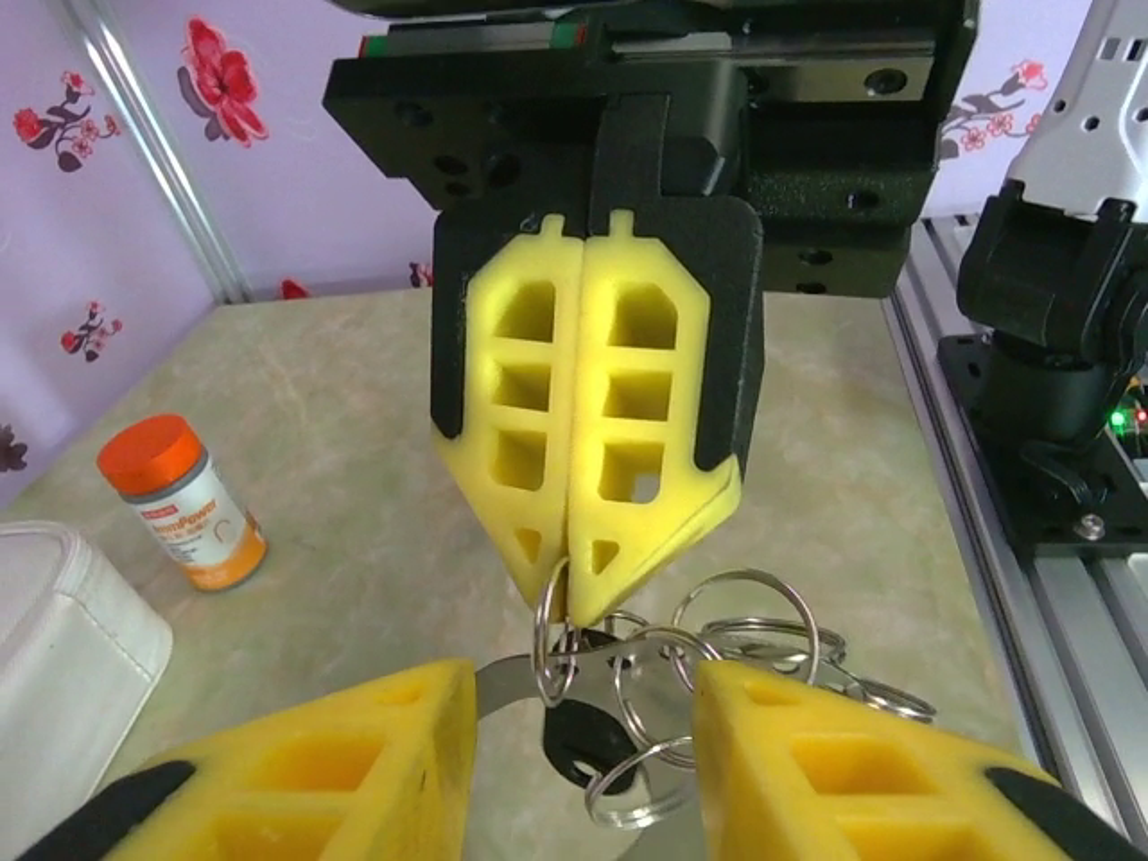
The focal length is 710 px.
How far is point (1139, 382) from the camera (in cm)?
44.3
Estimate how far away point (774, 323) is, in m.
0.579
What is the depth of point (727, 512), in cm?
11.2
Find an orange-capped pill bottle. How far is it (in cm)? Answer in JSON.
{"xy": [153, 461], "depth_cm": 38.9}
